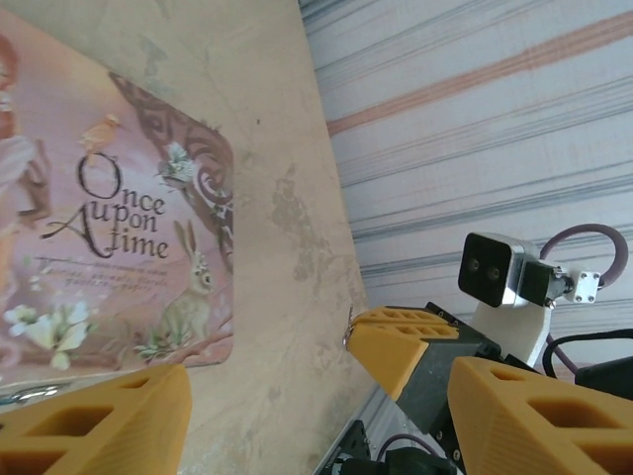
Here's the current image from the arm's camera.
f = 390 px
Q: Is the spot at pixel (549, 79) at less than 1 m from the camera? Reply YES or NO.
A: YES
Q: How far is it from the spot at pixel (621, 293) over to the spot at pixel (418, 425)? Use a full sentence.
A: The vector from the spot at pixel (621, 293) to the spot at pixel (418, 425) has a length of 0.584 m.
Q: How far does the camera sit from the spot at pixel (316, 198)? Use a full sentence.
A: The spot at pixel (316, 198) is at a depth of 0.622 m.
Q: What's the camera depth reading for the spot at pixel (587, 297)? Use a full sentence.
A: Measured from the camera, the spot at pixel (587, 297) is 0.226 m away.
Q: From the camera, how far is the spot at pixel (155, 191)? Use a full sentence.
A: The distance from the camera to the spot at pixel (155, 191) is 0.248 m.
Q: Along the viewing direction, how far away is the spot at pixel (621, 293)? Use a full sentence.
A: The spot at pixel (621, 293) is at a depth of 0.604 m.
